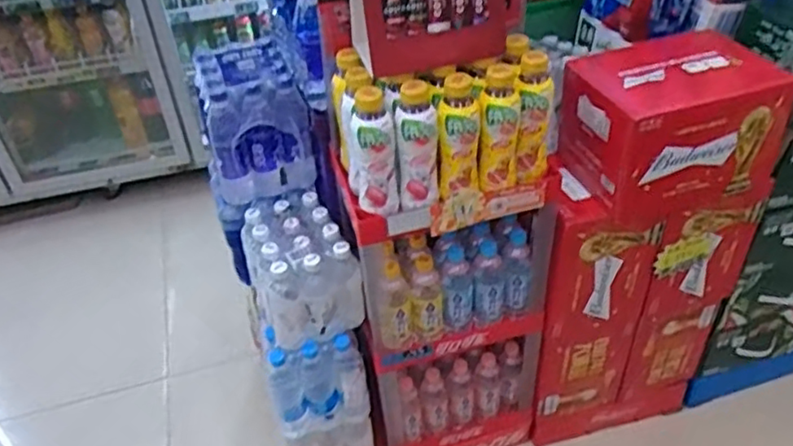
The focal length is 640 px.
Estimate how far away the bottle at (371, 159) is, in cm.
98.3
